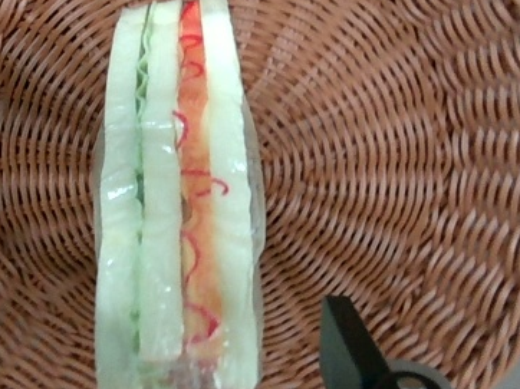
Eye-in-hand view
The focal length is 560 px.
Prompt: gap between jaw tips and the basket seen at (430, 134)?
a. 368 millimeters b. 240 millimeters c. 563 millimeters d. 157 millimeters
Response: d. 157 millimeters

